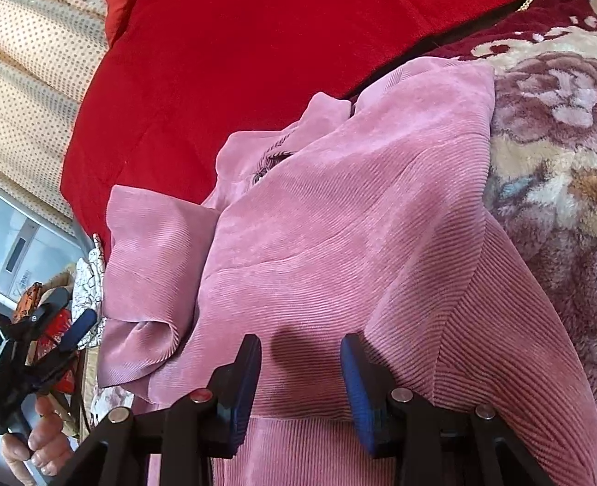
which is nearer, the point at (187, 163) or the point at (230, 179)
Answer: point at (230, 179)
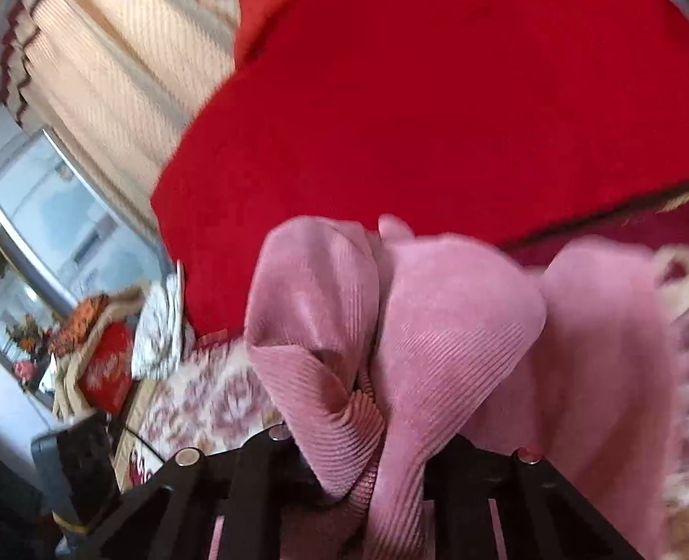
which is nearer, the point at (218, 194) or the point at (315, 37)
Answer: point at (315, 37)
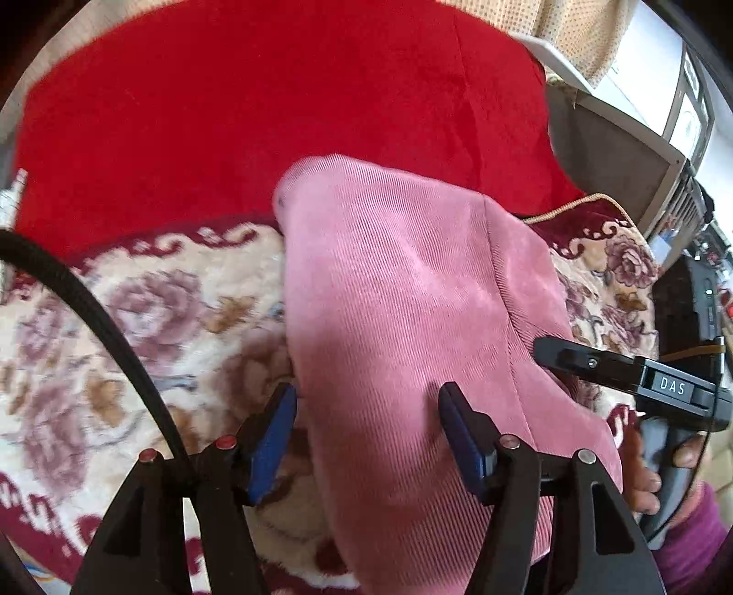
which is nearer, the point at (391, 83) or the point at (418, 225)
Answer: point at (418, 225)
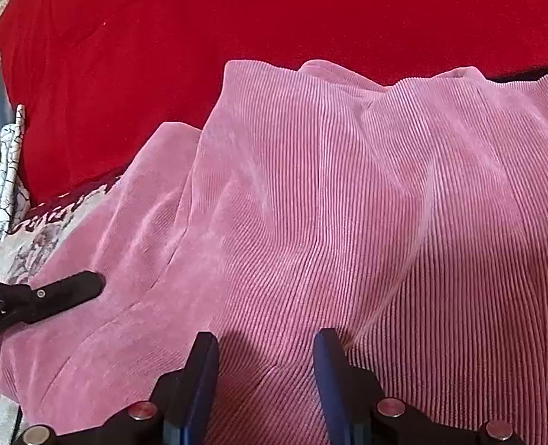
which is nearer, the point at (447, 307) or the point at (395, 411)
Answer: point at (395, 411)
